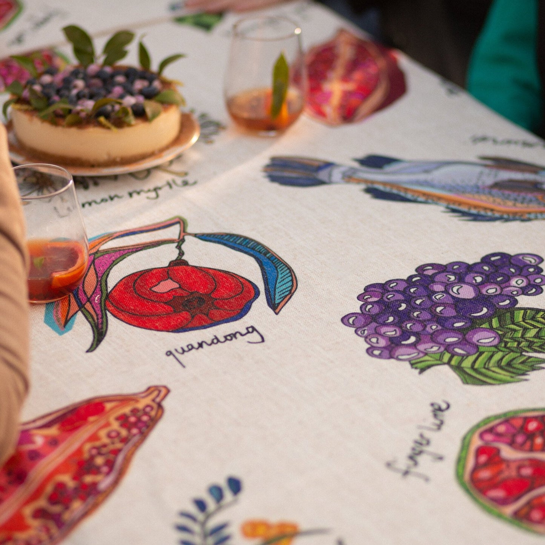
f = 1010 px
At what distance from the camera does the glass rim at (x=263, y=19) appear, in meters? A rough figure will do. 1.09 meters
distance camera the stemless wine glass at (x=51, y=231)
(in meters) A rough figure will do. 0.76 meters
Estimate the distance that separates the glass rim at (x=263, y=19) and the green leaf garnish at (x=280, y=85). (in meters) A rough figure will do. 0.15 meters
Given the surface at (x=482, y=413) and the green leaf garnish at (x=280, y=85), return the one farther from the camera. the green leaf garnish at (x=280, y=85)
